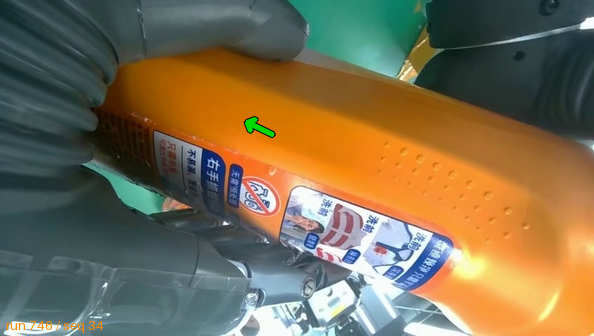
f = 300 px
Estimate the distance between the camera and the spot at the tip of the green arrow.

Depth: 92 millimetres.

